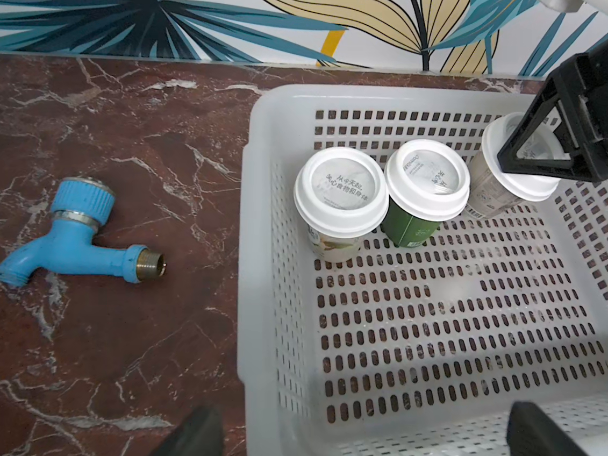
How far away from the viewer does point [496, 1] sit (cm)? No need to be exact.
Close to 44 cm.
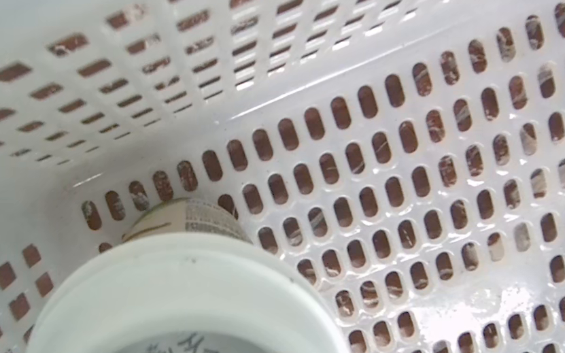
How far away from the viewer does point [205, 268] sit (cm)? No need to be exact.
Close to 8 cm.
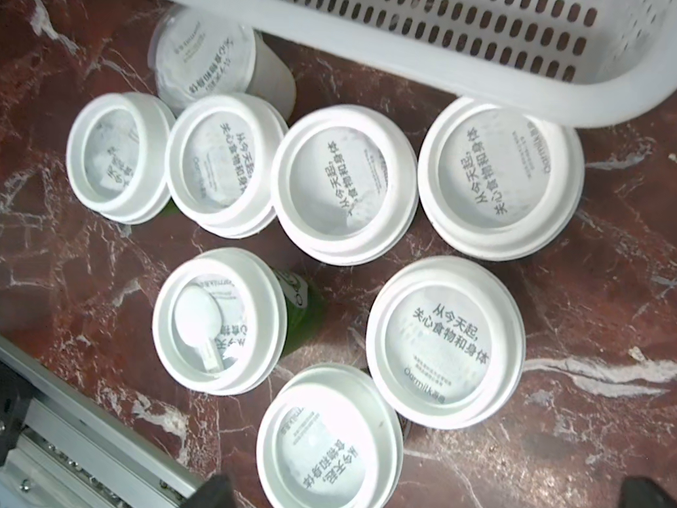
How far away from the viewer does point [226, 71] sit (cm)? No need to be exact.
Close to 27 cm.
